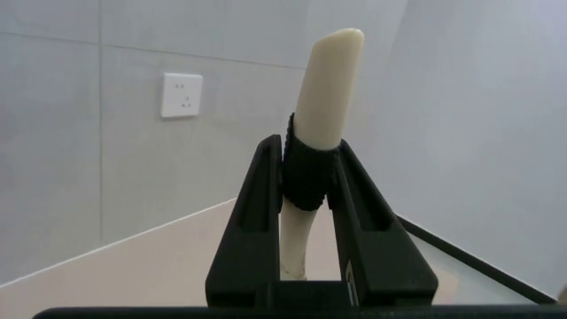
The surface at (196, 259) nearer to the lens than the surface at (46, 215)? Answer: no
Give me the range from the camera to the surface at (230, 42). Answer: 56.8 centimeters
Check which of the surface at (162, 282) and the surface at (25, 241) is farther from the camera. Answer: the surface at (162, 282)
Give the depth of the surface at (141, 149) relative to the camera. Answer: 51.3 centimeters
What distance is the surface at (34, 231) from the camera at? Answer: 42.0 centimeters
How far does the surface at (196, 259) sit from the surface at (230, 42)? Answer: 42.8 centimeters
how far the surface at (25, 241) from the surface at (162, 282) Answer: 20.8 centimeters
